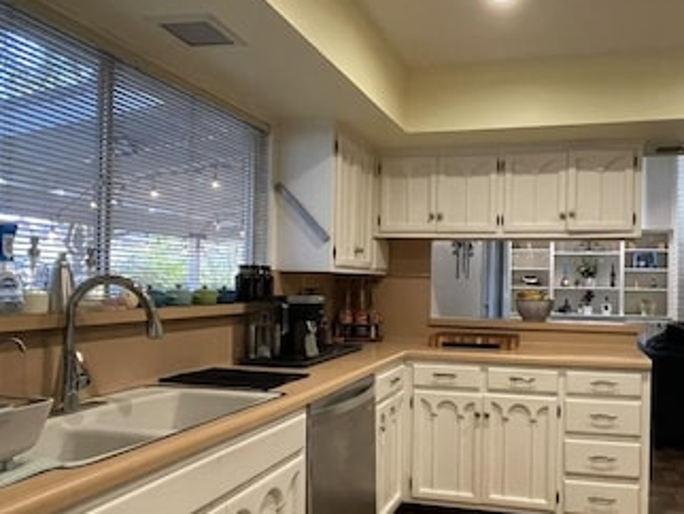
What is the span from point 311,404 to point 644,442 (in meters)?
1.73

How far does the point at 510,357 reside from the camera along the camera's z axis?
2.87m

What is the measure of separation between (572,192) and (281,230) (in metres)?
1.58

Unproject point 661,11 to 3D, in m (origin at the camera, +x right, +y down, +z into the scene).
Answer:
(1.36, -1.04, 2.34)

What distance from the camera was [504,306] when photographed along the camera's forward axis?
367cm

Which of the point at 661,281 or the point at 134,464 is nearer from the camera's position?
the point at 134,464

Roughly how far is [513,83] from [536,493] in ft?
6.93

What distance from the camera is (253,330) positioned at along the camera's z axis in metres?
2.82

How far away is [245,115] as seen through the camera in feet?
9.73

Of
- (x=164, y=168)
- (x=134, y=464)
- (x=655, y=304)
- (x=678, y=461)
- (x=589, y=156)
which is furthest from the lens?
(x=655, y=304)

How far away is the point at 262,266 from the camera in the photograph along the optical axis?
301 centimetres

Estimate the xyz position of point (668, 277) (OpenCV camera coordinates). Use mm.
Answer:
(3541, 215, 5809)

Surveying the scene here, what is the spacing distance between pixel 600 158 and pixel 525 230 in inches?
22.4

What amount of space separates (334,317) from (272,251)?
73cm

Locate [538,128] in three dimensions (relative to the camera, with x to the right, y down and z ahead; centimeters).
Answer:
(104, -67, 296)

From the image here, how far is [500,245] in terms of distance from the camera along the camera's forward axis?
12.1 feet

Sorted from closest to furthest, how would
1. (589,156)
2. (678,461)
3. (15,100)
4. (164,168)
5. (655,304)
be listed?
(15,100), (164,168), (589,156), (678,461), (655,304)

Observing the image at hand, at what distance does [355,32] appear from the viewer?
8.29 ft

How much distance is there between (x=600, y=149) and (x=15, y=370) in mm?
2788

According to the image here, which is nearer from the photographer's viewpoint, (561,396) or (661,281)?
(561,396)

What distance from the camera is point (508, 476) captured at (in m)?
2.84

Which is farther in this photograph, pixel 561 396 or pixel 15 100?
pixel 561 396

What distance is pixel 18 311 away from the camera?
1775 millimetres
